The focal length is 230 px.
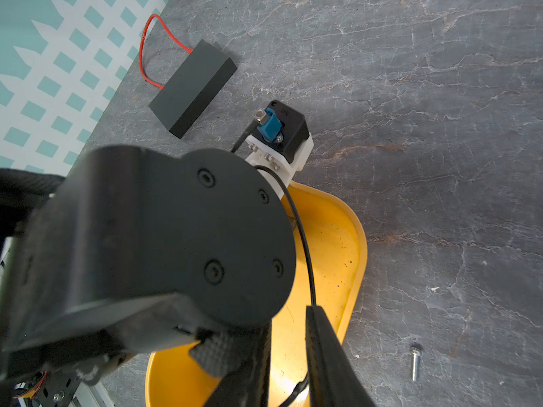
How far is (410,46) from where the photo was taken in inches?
10.99

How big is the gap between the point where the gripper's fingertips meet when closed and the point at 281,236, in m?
0.04

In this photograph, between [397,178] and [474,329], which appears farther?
[397,178]

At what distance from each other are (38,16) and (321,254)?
2.339ft

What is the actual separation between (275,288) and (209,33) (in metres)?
0.55

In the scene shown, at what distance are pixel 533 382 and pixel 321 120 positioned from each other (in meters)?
0.30

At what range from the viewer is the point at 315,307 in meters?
0.09

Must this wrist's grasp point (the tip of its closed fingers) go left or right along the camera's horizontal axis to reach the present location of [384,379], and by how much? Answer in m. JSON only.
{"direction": "right", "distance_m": 0.096}

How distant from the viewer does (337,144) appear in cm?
28.7

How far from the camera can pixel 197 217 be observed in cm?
7.5

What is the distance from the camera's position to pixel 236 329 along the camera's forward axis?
0.07 meters

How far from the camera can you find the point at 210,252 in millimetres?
74

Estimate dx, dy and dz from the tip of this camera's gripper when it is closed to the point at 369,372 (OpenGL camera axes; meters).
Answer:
(0.084, -0.099, -0.114)

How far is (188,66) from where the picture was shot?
1.421 ft

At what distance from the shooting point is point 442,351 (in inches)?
7.51

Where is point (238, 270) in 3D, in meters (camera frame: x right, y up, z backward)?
(-0.011, -0.021, -0.079)

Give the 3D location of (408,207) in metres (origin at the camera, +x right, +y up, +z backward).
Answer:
(0.146, -0.004, -0.232)

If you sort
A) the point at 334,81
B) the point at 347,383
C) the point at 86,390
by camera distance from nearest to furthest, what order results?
the point at 347,383
the point at 334,81
the point at 86,390

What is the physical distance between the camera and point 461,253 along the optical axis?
7.96 inches

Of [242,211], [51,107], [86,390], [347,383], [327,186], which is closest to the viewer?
[347,383]

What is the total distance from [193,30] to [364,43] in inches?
15.54

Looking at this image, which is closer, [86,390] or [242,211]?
[242,211]

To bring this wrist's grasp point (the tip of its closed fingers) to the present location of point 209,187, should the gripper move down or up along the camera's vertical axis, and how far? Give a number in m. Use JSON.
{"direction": "up", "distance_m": 0.053}

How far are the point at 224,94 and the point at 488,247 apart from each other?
0.41 m

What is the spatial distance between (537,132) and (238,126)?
14.11 inches

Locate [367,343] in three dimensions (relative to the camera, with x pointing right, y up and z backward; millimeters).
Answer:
(93, -126, -217)

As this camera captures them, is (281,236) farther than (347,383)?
Yes
